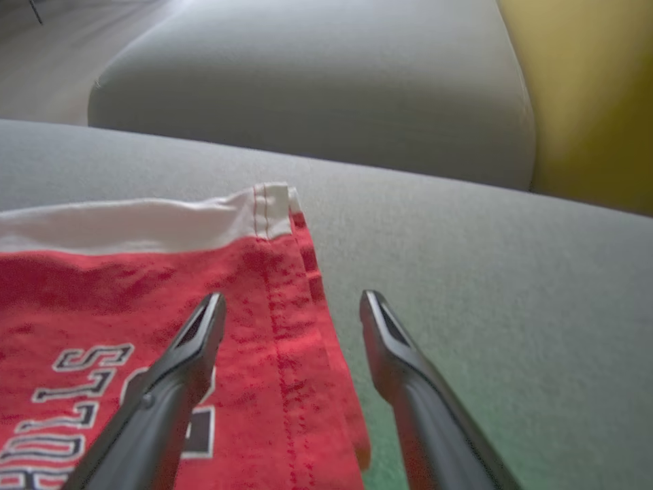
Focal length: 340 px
From the camera's viewpoint, the closer of the surface at (438, 96) and the surface at (390, 272) is the surface at (390, 272).
How much farther the surface at (602, 86) is than the surface at (70, 340) from the camera: 148 mm.
The camera sees the surface at (247, 99) at a depth of 389 mm.
Taking depth into account, the surface at (247, 99) and the surface at (70, 340) are 330 mm apart.
The range from the camera to the surface at (147, 46) is 430 mm.
